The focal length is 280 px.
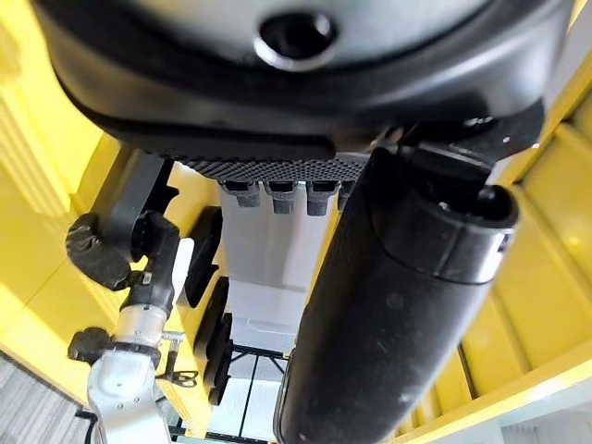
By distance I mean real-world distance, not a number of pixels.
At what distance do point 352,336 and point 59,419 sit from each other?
5.141 ft

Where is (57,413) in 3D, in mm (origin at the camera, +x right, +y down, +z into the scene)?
(-966, 690, 1066)

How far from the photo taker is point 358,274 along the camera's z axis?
65 millimetres

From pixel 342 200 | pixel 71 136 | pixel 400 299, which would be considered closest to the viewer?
pixel 400 299

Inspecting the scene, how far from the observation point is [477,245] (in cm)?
5.7

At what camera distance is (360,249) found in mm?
65

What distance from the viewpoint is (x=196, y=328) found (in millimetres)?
867

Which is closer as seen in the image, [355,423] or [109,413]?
[355,423]

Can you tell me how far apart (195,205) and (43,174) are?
0.364 meters

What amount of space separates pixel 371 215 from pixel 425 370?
0.146 ft

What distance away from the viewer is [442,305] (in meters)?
0.064

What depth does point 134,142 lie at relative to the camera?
6.1 centimetres

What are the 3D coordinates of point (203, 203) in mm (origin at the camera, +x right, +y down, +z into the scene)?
(-272, -76, 719)

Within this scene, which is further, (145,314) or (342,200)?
(145,314)

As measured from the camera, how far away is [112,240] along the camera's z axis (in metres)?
0.339

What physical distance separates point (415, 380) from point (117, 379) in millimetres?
375

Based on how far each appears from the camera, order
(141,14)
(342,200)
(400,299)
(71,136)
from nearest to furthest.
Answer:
(141,14)
(400,299)
(342,200)
(71,136)

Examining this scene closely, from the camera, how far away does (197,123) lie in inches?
2.18

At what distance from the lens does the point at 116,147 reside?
0.380 metres

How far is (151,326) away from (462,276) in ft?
1.257

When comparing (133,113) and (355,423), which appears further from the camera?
(355,423)

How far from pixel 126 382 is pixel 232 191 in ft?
1.088

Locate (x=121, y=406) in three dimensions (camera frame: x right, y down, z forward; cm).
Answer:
(-22.1, 20.4, 33.2)
